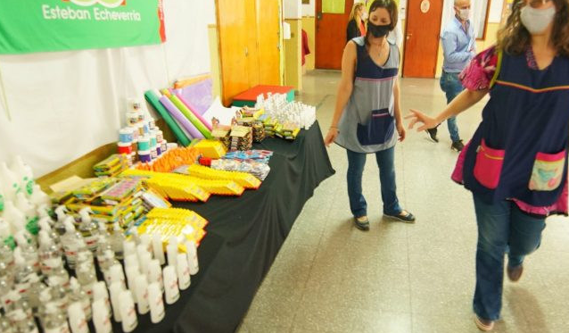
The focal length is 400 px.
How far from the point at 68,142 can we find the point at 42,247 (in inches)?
32.6

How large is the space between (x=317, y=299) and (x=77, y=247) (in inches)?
46.9

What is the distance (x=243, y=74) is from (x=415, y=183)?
2.14m

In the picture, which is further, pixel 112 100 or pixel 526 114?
pixel 112 100

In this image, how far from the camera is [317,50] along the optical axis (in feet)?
35.6

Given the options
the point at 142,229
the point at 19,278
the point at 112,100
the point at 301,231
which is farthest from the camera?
the point at 301,231

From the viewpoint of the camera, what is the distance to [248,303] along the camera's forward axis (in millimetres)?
1785

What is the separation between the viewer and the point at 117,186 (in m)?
1.83

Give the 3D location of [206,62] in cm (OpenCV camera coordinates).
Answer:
(-60, -85, 347)

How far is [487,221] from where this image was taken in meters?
1.61

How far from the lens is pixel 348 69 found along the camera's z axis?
94.2 inches

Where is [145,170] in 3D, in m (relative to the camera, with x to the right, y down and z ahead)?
(-0.68, 0.03, 2.18)

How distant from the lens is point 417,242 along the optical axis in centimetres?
263

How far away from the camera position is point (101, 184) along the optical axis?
1870 mm

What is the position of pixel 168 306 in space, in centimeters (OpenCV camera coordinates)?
(-36, 45, 135)

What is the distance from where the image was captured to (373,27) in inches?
88.2

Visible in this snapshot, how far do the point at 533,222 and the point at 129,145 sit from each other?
79.0 inches

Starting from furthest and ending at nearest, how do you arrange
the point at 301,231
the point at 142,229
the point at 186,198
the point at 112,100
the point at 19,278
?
1. the point at 301,231
2. the point at 112,100
3. the point at 186,198
4. the point at 142,229
5. the point at 19,278

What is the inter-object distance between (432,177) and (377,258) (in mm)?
1596

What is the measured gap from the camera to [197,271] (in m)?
1.49

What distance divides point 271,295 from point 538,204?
4.56 ft

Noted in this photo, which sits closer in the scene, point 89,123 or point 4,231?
point 4,231

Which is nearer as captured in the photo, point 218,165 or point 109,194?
point 109,194
